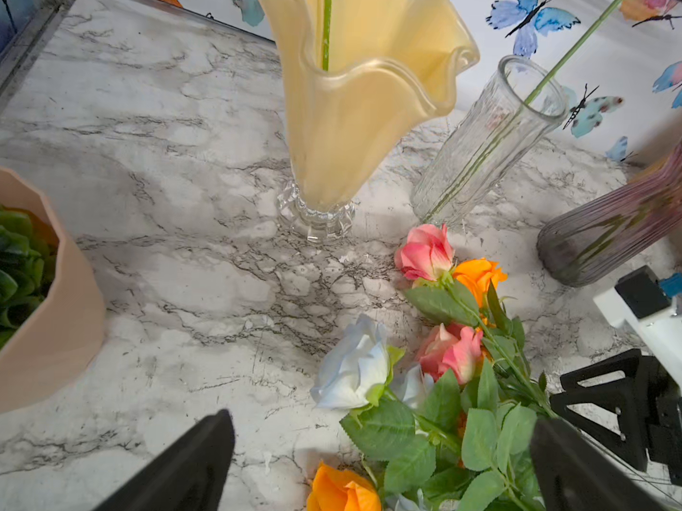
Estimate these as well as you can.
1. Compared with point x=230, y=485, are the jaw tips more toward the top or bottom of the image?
top
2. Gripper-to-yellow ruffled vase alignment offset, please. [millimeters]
15 to the right, then 110 up
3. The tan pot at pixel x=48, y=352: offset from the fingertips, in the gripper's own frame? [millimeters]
203 to the left, then 53 down, then 87 forward
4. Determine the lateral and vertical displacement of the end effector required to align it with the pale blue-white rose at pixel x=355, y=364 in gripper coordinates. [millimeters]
18 to the left, then 84 down
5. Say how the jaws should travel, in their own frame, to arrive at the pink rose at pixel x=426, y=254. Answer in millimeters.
47 to the right, then 68 down, then 234 forward
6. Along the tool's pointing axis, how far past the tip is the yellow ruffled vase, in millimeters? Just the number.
231
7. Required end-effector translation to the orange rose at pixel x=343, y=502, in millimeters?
28 to the left, then 178 down, then 73 forward
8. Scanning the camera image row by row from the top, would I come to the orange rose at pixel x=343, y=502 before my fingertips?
no
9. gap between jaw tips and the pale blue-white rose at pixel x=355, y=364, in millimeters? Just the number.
139
